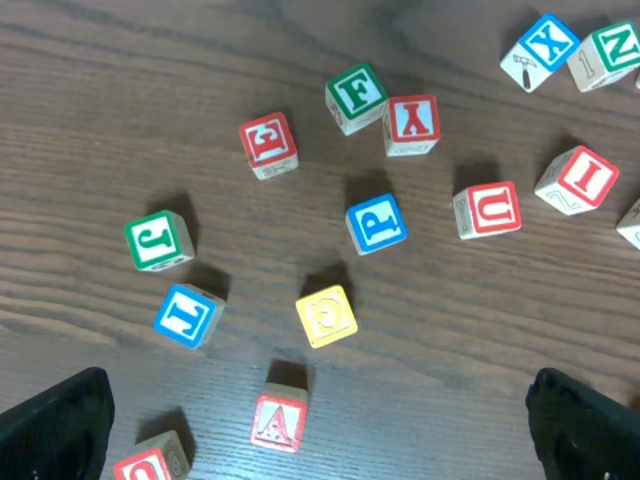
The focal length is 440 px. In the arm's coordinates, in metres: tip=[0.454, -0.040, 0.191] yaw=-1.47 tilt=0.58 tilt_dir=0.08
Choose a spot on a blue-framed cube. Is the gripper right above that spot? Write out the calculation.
Blue-framed cube: at (374, 218)
Going straight down, the gripper lands at: (310, 330)
Error right in the picture ≈ 0.038 m
Error up in the picture ≈ 0.069 m
Picture right, in the arm's axes = (cos(yaw), sin(yaw)) = (cos(-1.47), sin(-1.47)) = (0.101, -0.995)
Picture up, in the arm's axes = (-sin(yaw), cos(yaw)) = (0.995, 0.101)
Move = error right × picture right + error up × picture up = 0.038 × (0.101, -0.995) + 0.069 × (0.995, 0.101) = (0.072, -0.031) m
Target = tip + move = (0.454, -0.040) + (0.072, -0.031) = (0.526, -0.071) m
Distance to move = √(0.072² + (-0.031)²) = 0.078 m
Lined up (within 0.02 m)? 0.078 ≥ 0.02, so no
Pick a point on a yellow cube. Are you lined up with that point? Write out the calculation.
Yellow cube: at (323, 307)
Going straight down, the gripper lands at: (310, 330)
Error right in the picture ≈ 0.007 m
Error up in the picture ≈ 0.013 m
Picture right, in the arm's axes = (cos(yaw), sin(yaw)) = (cos(-1.47), sin(-1.47)) = (0.101, -0.995)
Picture up, in the arm's axes = (-sin(yaw), cos(yaw)) = (0.995, 0.101)
Move = error right × picture right + error up × picture up = 0.007 × (0.101, -0.995) + 0.013 × (0.995, 0.101) = (0.014, -0.006) m
Target = tip + move = (0.454, -0.040) + (0.014, -0.006) = (0.468, -0.046) m
Distance to move = √(0.014² + (-0.006)²) = 0.015 m
Lined up (within 0.02 m)? 0.015 < 0.02, so yes
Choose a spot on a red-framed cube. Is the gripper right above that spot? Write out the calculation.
Red-framed cube: at (264, 132)
Going straight down, the gripper lands at: (310, 330)
Error right in the picture ≈ -0.030 m
Error up in the picture ≈ 0.122 m
Picture right, in the arm's axes = (cos(yaw), sin(yaw)) = (cos(-1.47), sin(-1.47)) = (0.101, -0.995)
Picture up, in the arm's axes = (-sin(yaw), cos(yaw)) = (0.995, 0.101)
Move = error right × picture right + error up × picture up = -0.030 × (0.101, -0.995) + 0.122 × (0.995, 0.101) = (0.118, 0.042) m
Target = tip + move = (0.454, -0.040) + (0.118, 0.042) = (0.572, 0.002) m
Distance to move = √(0.118² + 0.042²) = 0.125 m
Lined up (within 0.02 m)? 0.125 ≥ 0.02, so no
